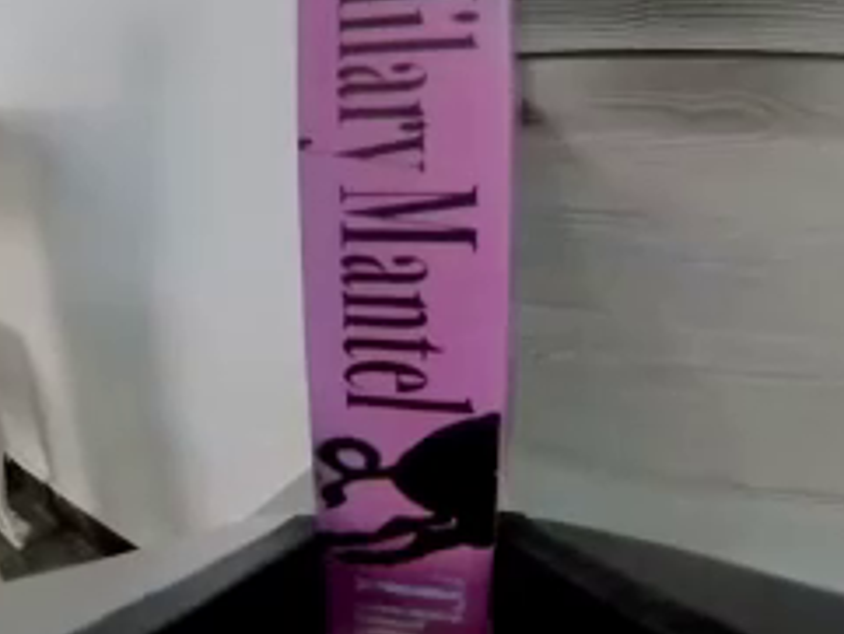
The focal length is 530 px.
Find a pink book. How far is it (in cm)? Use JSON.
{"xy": [404, 253], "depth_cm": 8.1}
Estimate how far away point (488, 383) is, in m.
0.08
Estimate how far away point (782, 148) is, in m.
0.27
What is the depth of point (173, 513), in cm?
63.1
